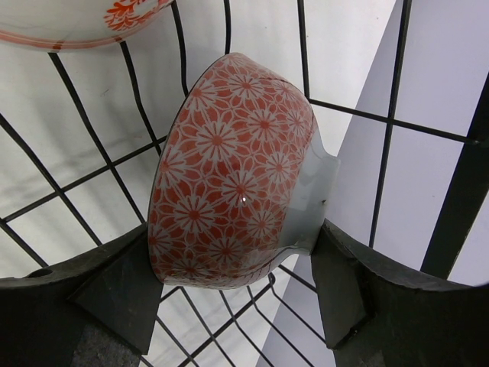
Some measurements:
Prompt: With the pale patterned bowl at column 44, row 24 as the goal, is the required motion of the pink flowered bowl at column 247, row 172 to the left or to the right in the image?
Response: Left.

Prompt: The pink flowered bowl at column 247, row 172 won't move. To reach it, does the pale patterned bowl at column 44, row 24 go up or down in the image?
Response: Down.

